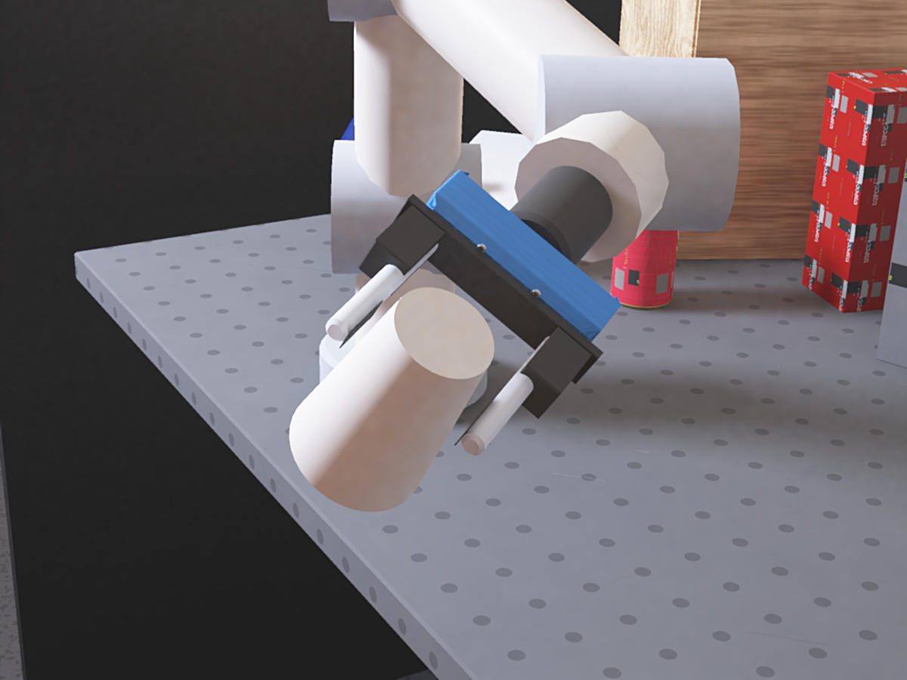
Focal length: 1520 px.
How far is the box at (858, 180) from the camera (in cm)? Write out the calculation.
Actual span ≈ 20.6 cm
Opposite edges: (842, 312), (873, 70)
Span in pixels = sqrt((873 - 842)^2 + (312 - 70)^2) = 244 px
Depth = focal length * actual span / span in pixels = 1520 * 20.6 / 244 = 128.3 cm
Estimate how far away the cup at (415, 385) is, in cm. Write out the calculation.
Actual span ≈ 11.0 cm
Opposite edges: (318, 490), (481, 315)
Span in pixels = sqrt((481 - 318)^2 + (490 - 315)^2) = 239 px
Depth = focal length * actual span / span in pixels = 1520 * 11.0 / 239 = 70.0 cm
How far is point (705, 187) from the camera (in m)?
0.816
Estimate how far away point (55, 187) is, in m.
1.713
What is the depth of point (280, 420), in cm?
109.2
